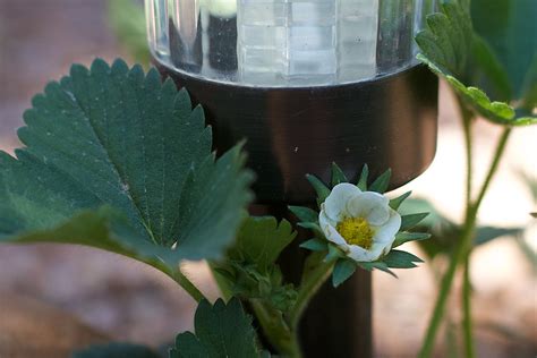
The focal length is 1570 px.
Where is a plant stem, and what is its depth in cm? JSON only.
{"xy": [309, 288], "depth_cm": 39.6}
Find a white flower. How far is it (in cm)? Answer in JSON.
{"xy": [359, 222], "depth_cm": 37.7}
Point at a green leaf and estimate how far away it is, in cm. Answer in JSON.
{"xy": [262, 241], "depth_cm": 38.2}
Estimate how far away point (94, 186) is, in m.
0.390
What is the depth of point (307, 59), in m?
0.384
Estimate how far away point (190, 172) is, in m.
0.377
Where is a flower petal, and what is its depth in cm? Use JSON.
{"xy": [369, 207], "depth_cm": 37.8}
